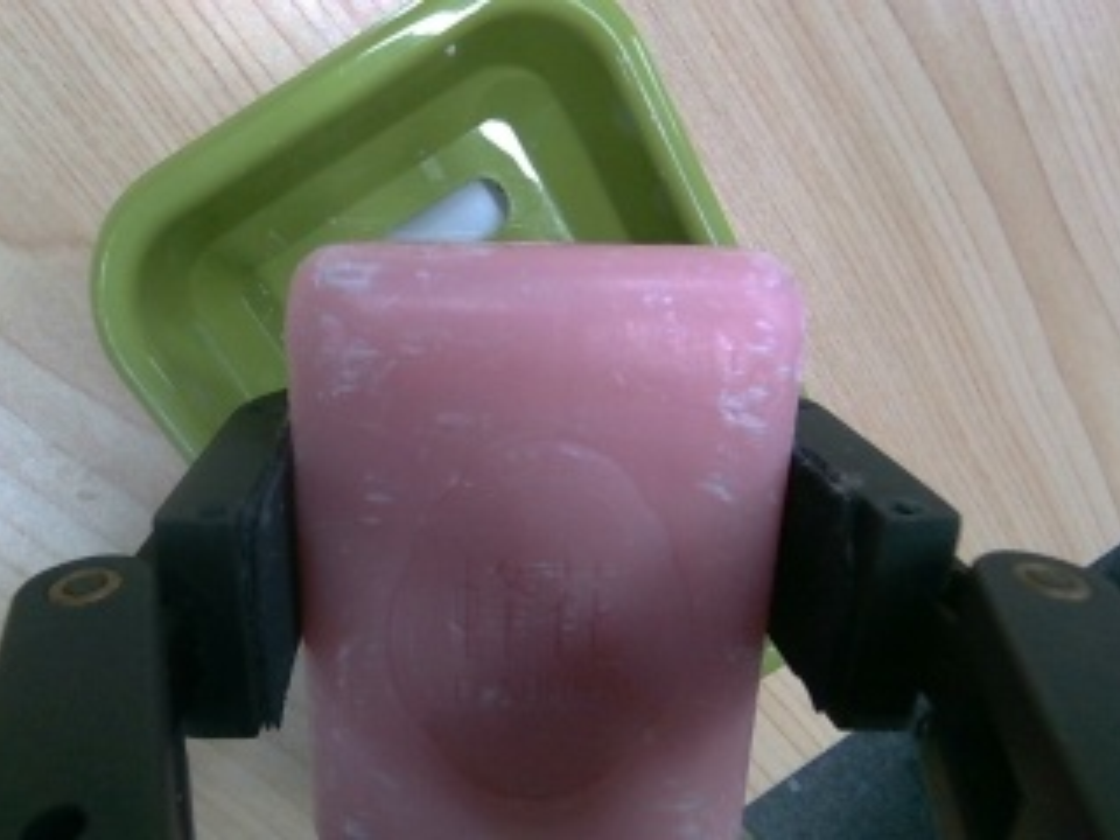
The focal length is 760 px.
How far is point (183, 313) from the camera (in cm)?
12.3
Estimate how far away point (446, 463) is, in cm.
7.7
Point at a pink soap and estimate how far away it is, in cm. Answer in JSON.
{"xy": [544, 390], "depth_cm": 7.5}
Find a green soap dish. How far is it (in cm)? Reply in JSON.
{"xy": [491, 92], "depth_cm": 13.2}
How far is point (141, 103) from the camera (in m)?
0.13
